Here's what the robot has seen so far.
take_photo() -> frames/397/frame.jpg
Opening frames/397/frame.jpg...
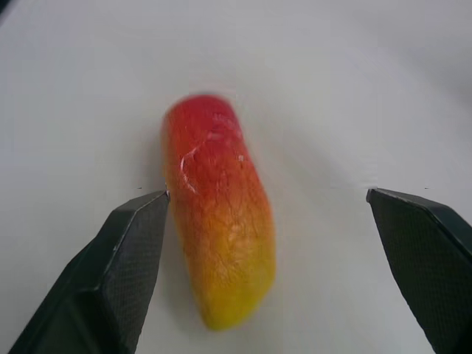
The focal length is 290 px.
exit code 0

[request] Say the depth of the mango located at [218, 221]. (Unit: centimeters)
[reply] 13.0 centimetres
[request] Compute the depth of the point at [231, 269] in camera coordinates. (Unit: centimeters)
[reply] 12.6 centimetres
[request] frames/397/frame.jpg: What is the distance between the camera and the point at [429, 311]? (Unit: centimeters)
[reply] 7.1 centimetres
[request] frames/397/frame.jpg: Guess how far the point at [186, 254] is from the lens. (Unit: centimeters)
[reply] 13.3 centimetres
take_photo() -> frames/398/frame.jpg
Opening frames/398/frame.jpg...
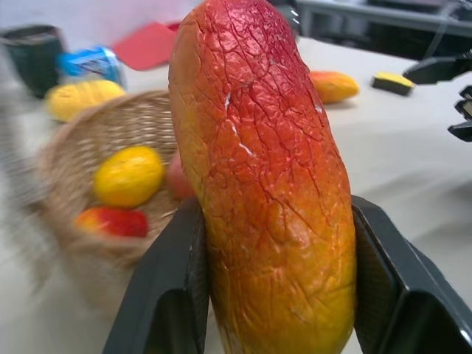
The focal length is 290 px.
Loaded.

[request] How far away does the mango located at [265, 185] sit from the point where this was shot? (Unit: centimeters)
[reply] 6.6 centimetres
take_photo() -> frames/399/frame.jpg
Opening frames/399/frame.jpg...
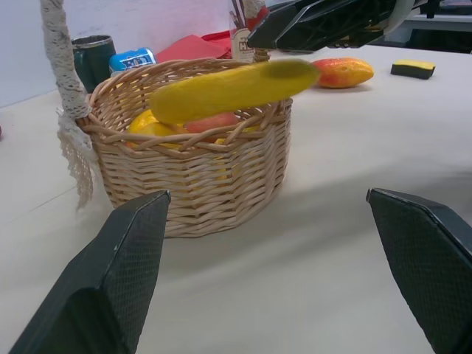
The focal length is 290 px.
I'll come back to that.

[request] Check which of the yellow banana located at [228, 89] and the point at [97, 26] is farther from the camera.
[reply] the point at [97, 26]
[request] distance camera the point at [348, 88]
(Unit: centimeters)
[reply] 52.0 centimetres
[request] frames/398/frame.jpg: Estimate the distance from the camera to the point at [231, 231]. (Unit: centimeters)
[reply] 6.7 centimetres
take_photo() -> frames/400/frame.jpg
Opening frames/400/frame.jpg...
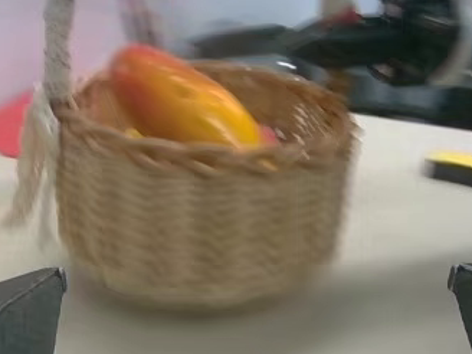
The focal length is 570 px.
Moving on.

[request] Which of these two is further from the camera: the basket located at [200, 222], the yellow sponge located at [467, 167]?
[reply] the yellow sponge
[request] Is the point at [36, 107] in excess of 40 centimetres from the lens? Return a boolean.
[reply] false
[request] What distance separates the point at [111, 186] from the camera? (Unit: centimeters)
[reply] 30.0 centimetres
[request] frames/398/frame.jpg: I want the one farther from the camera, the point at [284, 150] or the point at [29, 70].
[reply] the point at [29, 70]
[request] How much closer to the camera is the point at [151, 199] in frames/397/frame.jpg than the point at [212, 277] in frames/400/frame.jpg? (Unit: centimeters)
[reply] 22.2 centimetres
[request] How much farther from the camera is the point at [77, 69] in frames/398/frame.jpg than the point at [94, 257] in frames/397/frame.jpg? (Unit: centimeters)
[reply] 34.4 centimetres
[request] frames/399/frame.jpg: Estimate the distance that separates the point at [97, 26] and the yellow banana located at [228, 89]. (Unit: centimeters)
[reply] 57.4 centimetres
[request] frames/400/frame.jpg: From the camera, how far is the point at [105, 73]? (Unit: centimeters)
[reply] 38.3 centimetres
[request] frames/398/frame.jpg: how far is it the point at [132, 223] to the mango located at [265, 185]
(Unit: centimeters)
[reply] 18.8 centimetres
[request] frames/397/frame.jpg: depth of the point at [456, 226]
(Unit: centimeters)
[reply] 6.7 centimetres
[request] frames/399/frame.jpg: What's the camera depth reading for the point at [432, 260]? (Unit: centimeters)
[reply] 6.9 centimetres
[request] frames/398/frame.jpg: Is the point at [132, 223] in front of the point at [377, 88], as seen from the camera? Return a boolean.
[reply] true
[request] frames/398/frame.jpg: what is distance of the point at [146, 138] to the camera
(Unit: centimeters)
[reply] 29.4 centimetres
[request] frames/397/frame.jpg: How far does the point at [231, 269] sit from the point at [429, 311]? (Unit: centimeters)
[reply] 7.4 centimetres
